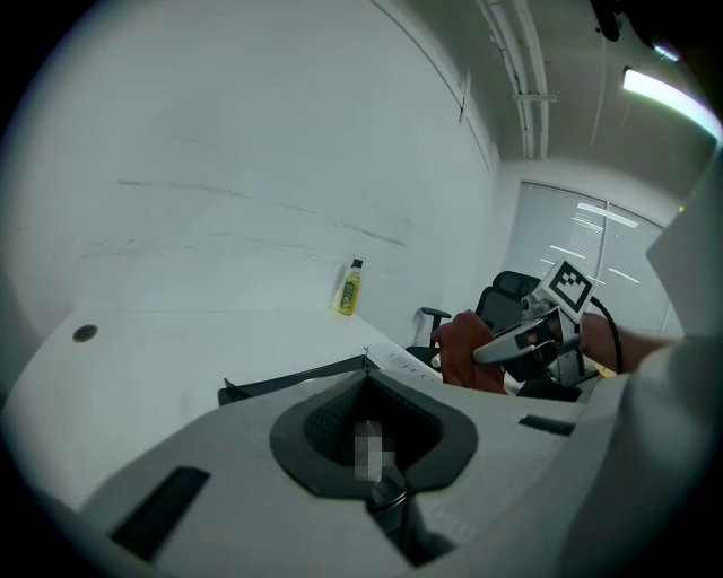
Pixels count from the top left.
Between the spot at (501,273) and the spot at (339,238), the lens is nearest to the spot at (339,238).
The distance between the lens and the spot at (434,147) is 70.7 centimetres.
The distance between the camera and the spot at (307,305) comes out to 58.3 centimetres.
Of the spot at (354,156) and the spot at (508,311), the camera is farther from the spot at (508,311).
